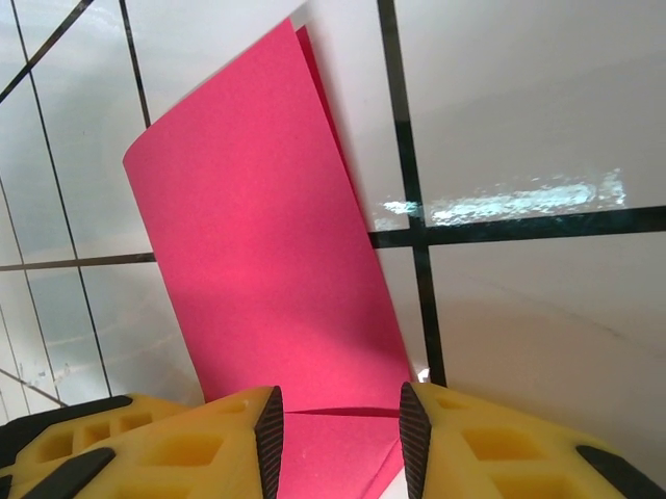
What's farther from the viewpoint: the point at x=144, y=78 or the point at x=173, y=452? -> the point at x=144, y=78
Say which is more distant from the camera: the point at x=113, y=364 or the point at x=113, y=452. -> the point at x=113, y=364
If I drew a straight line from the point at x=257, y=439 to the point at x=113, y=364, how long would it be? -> 0.177 metres
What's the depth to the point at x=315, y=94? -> 0.097 metres
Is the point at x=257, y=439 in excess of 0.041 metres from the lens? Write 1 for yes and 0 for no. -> 1
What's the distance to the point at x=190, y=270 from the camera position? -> 0.147 metres
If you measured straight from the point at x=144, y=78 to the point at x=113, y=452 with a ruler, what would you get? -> 0.125 metres
